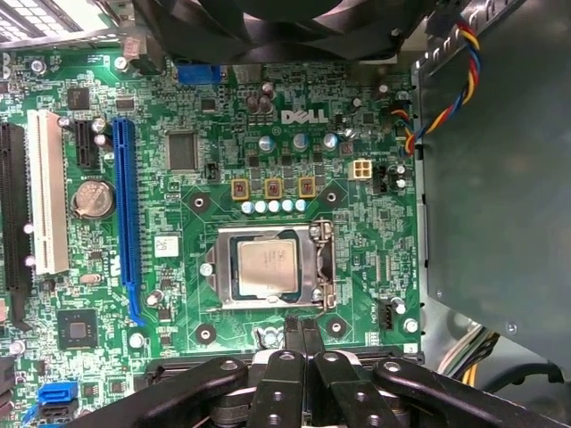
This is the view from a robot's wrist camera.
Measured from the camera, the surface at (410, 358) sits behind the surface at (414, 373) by 98 mm.
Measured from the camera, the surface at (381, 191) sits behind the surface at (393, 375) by 96 mm.
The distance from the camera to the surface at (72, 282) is 201 mm.
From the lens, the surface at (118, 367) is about 203 mm away.
